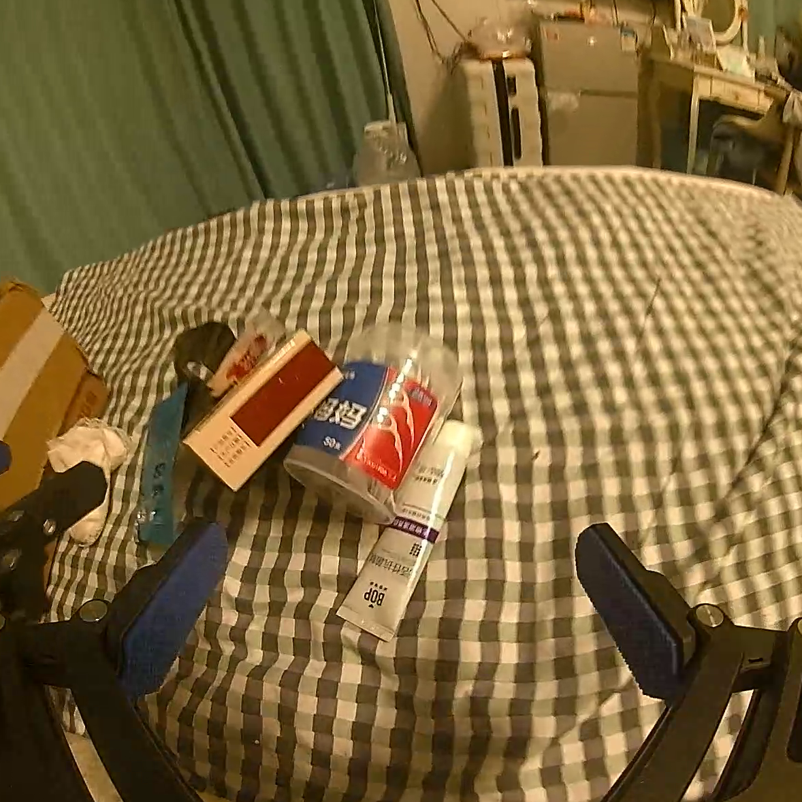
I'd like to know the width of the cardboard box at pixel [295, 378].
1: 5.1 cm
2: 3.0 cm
2
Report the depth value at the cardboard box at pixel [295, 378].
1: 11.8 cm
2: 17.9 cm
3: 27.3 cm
2
